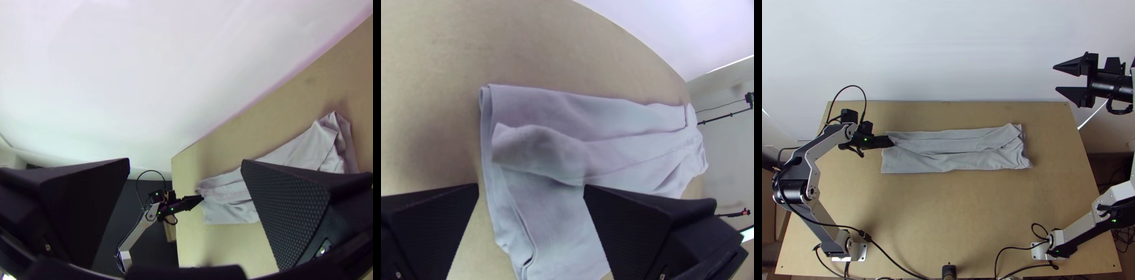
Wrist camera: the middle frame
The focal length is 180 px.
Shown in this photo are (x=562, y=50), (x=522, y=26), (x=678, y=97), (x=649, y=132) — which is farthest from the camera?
(x=678, y=97)

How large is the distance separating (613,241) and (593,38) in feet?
0.81

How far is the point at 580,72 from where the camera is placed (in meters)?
0.19

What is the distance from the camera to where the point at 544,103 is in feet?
0.43

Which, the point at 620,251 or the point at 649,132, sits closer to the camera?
the point at 620,251

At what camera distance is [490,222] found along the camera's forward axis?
10.5 centimetres

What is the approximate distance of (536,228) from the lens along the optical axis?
11.2cm

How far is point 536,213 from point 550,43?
6.49 inches

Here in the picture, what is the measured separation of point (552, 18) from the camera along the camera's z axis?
185 mm

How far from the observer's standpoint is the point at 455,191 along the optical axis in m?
0.07

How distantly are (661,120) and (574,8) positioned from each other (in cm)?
21.8

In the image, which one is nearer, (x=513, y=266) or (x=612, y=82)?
(x=513, y=266)

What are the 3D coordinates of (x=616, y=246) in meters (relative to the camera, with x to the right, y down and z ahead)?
(0.027, 0.051, 0.074)

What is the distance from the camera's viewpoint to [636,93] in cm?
27.1

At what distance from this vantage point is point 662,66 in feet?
1.47

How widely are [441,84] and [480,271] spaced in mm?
140

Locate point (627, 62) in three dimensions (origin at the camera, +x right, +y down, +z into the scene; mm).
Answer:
(108, -133, 279)

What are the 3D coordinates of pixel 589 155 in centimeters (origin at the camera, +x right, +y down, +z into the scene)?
(1.9, 1.3, 15.0)

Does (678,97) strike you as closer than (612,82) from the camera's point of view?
No

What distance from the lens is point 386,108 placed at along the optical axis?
0.07 m

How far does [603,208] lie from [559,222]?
1.99 inches

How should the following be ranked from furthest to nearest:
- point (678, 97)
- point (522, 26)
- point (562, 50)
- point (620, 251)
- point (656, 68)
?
point (678, 97) → point (656, 68) → point (562, 50) → point (522, 26) → point (620, 251)

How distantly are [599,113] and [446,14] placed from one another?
0.17m
